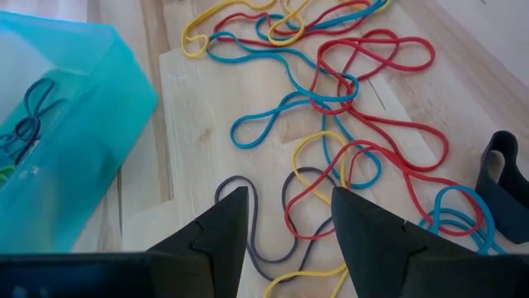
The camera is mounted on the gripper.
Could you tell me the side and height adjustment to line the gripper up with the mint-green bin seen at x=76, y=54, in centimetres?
left 18.5, up 5.6
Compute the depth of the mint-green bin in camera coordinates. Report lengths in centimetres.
24.2
